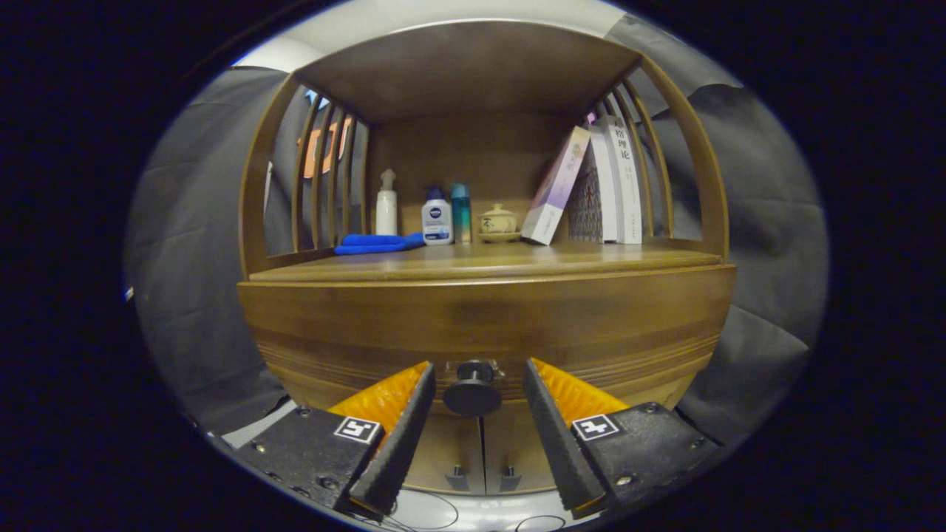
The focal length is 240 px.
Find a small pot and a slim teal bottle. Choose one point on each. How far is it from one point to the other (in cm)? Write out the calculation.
Small pot: at (497, 220), depth ≈ 41.9 cm
Slim teal bottle: at (458, 193), depth ≈ 45.6 cm
Gap in the image plane ≈ 10.6 cm
Depth gap = 45.6 − 41.9 = 3.7 cm
Straight-line distance = √(gap in the image plane² + depth gap²) = √(10.6² + 3.7²) = 11.2 cm
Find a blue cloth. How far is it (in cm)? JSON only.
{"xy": [359, 244], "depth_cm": 37.1}
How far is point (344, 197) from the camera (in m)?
0.396
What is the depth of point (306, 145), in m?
0.241
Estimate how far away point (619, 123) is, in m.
0.282
